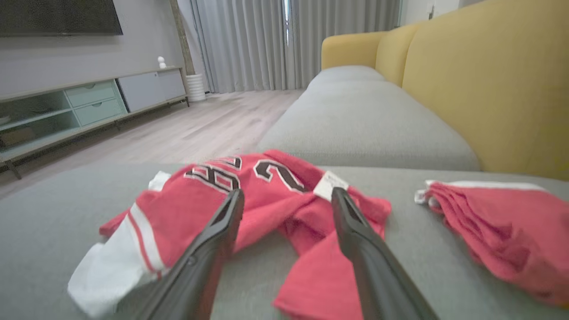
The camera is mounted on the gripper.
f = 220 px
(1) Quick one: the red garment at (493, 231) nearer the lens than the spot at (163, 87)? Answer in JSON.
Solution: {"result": true}
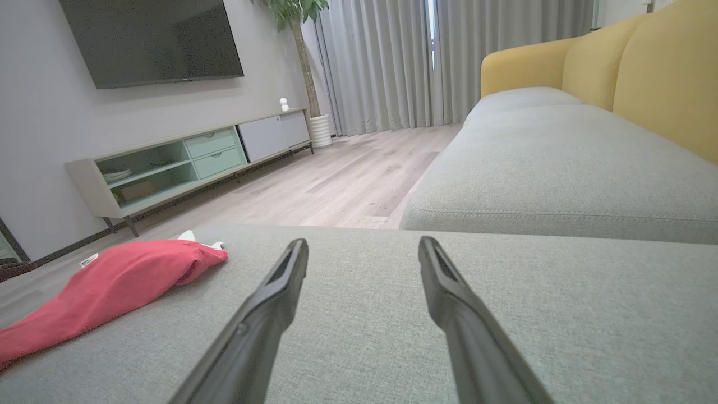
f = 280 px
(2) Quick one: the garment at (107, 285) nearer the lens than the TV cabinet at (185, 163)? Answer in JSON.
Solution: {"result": true}
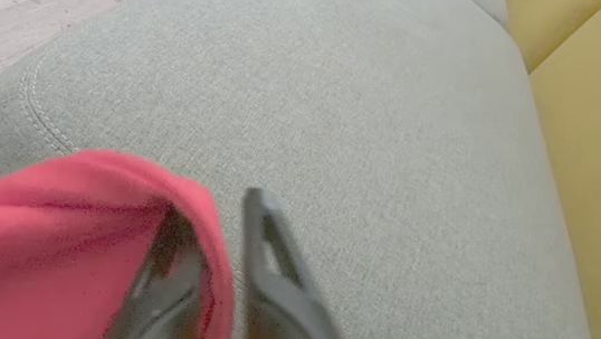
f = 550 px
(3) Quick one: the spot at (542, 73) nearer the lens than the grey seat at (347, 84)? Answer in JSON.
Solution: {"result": false}
